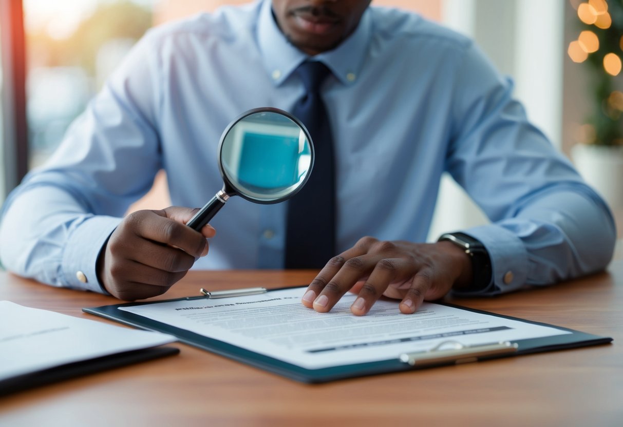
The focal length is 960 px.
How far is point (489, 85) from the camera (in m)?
1.255
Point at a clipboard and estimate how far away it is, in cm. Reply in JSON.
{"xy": [352, 370], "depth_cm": 63.8}
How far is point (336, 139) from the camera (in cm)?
123.3
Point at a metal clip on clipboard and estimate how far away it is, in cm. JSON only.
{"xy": [457, 353], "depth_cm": 66.9}
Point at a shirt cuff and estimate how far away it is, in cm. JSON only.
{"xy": [87, 253], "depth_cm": 89.0}
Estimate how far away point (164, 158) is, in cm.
126.8
